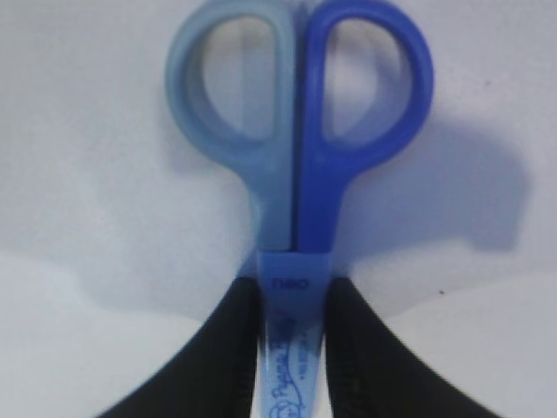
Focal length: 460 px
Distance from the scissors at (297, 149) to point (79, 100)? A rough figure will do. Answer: About 5 cm apart.
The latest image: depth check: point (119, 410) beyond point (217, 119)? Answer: No
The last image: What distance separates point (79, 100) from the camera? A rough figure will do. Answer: It's 10 cm away.
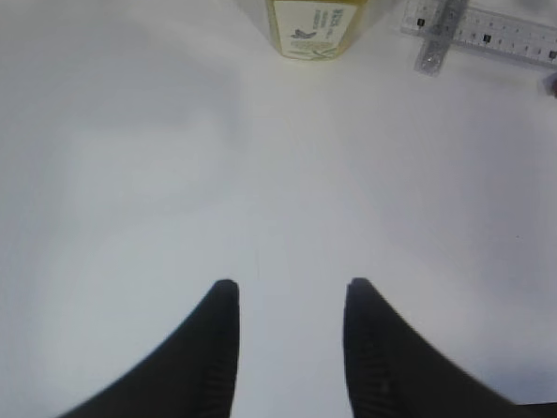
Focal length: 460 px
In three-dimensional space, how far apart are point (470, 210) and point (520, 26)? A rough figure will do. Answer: About 15 cm apart.
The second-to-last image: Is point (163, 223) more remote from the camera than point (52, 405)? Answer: No
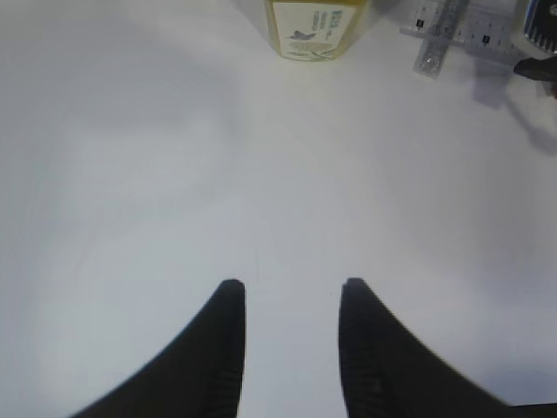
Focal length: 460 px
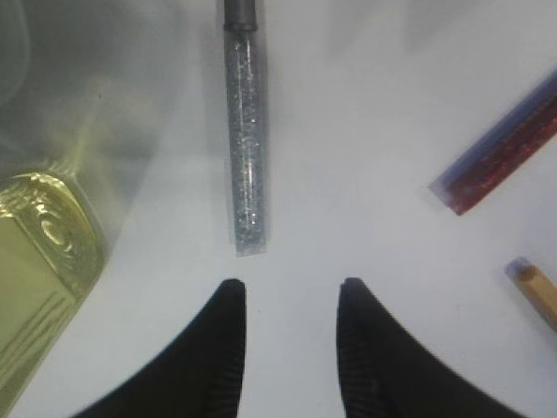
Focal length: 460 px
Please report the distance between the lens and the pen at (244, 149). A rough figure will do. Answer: Approximately 20 cm.
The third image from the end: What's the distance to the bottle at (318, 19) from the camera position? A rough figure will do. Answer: It's roughly 26 cm from the lens.
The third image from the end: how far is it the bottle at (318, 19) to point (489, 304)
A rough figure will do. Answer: The distance is about 26 cm.
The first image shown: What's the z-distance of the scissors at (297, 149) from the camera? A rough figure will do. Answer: I'd estimate 10 cm.
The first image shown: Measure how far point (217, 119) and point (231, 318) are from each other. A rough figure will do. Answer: Straight line: 4 cm.
